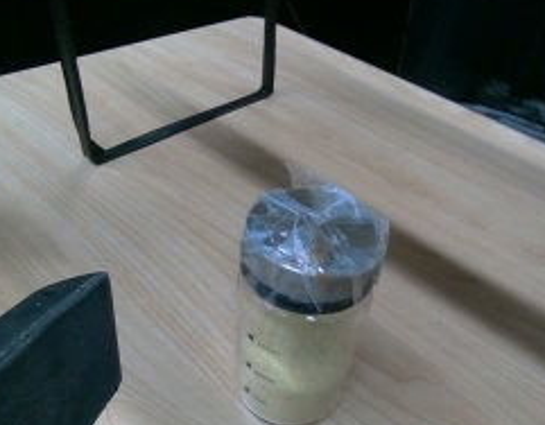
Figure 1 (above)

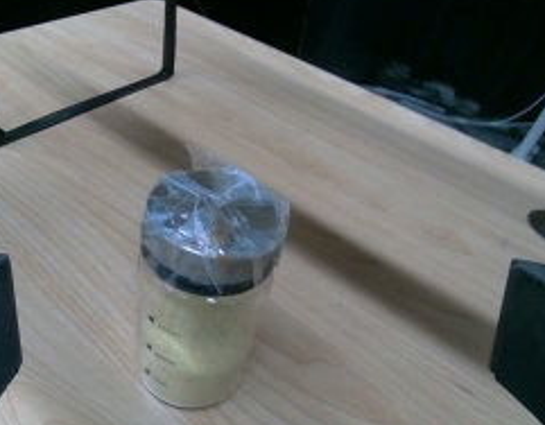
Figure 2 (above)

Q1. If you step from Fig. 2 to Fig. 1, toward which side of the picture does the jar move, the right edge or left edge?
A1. Right edge

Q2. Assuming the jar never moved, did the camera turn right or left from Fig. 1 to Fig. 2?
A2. Right

